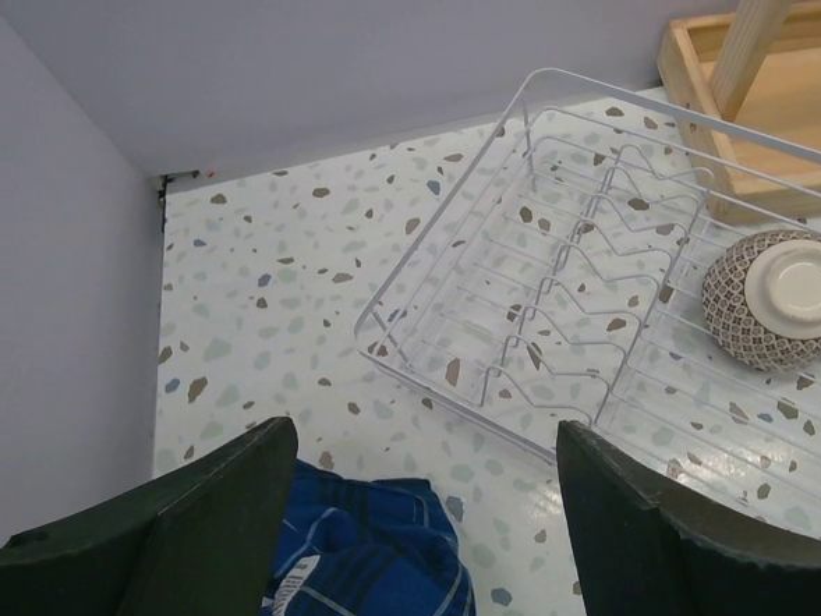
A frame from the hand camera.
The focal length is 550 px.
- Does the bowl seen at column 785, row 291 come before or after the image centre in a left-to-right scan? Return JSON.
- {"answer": "after"}
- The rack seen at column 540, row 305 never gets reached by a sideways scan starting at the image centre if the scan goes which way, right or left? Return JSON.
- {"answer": "left"}
